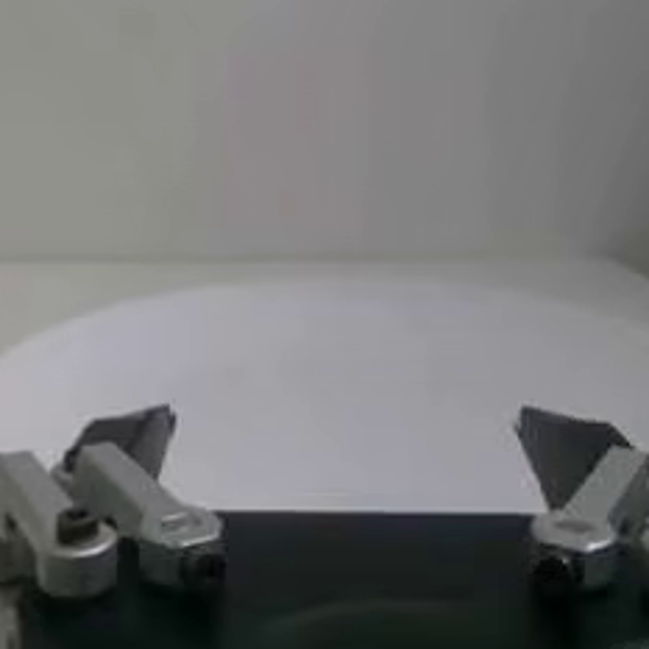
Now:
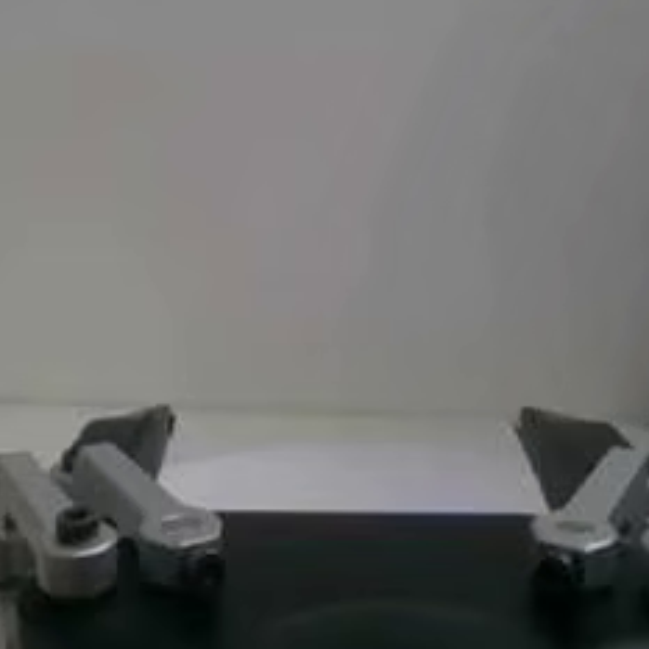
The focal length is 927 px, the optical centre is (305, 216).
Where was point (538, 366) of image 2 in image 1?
[509, 201]
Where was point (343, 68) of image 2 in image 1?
out of view
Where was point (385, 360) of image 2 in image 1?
[353, 201]
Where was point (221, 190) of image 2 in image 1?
[176, 31]
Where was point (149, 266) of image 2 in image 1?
[106, 113]
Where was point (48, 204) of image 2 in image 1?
out of view
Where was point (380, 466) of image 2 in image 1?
[340, 295]
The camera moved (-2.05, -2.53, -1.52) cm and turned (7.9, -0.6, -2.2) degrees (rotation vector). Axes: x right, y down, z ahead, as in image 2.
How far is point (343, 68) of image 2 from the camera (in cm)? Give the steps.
In image 1: out of view, so can't triangulate
Depth ≈ 71.4 cm
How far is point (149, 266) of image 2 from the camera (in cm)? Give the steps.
In image 1: (106, 113)
Lens distortion: small
Without the rotation = (106, 113) rotated by (-7.9, 0.6, 2.2) degrees = (119, 234)
Shift in y = 234 − 266 = -32 px
Pixels from centre = 234 − 216 = 18 px
Depth = (focal length × move down − pixels from centre × move ahead) / shift = (927 × (-2.53) − 18 × (-1.52)) / (-32) = (-2345.31 − (-27.36)) / (-32) = -2317.95 / (-32) = 72.4 cm
